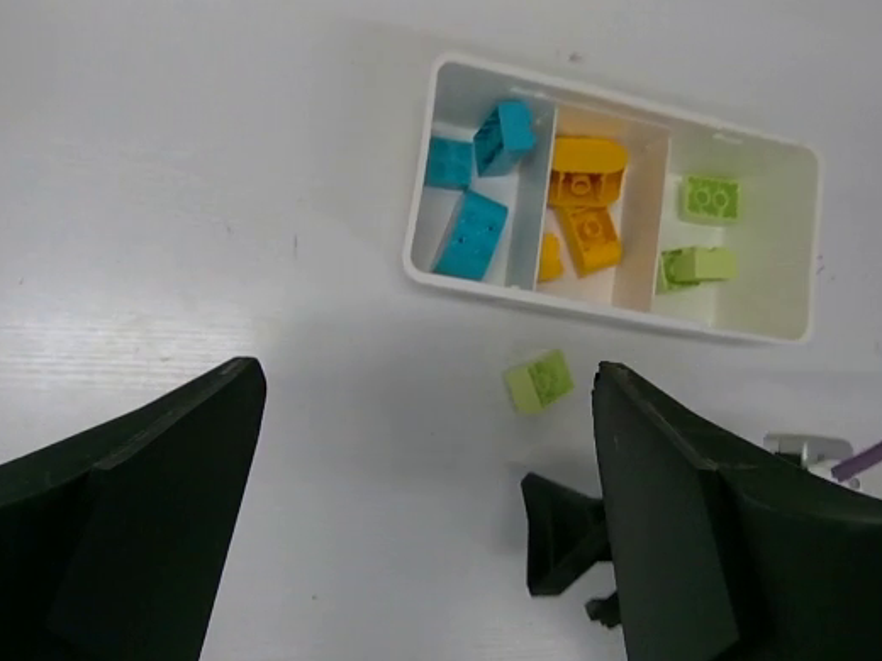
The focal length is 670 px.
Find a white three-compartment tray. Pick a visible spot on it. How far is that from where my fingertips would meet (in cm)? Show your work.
Where the fingertips would meet: pixel (417, 375), depth ≈ 14.9 cm
White three-compartment tray: pixel (767, 304), depth ≈ 48.3 cm
Ahead = object depth − fingertip depth = 48.3 − 14.9 = 33.4 cm
Right of the fingertips ≈ 24.2 cm
Down from the fingertips ≈ -1.4 cm
Distance = √(ahead² + right² + down²) = √(33.4² + 24.2² + (-1.4)²) = 41.3 cm
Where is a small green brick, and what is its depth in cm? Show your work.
Location: (536, 383)
Opposite edges: (531, 361), (549, 404)
Span in the image = √((549 − 531)² + (404 − 361)²) = 47 px
True span ≈ 3.2 cm
Depth = focal length × true span ÷ span in the image = 670 × 3.2 ÷ 47 = 45.6 cm
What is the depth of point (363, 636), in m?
0.450
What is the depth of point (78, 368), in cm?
42.3
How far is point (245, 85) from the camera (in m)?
0.462
